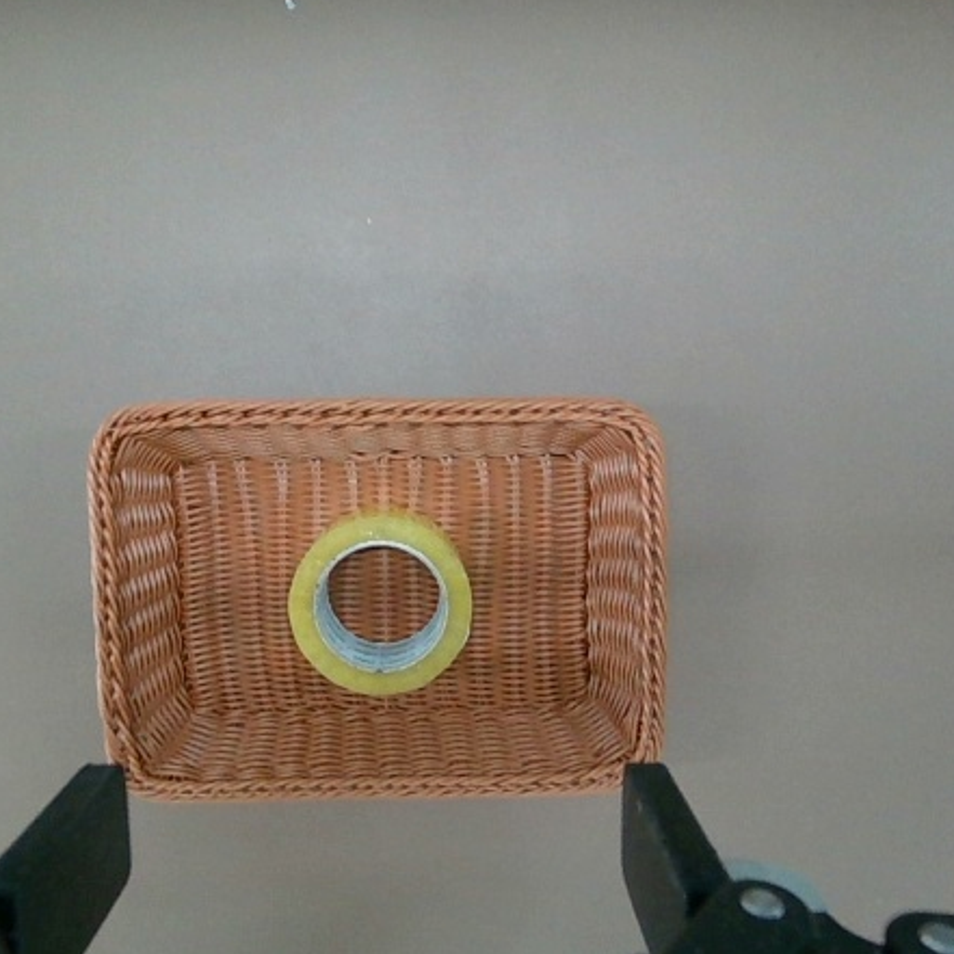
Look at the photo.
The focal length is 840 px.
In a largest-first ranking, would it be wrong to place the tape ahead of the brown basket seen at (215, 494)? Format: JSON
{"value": "yes"}
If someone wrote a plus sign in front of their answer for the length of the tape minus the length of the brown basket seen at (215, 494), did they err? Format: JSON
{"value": "yes"}
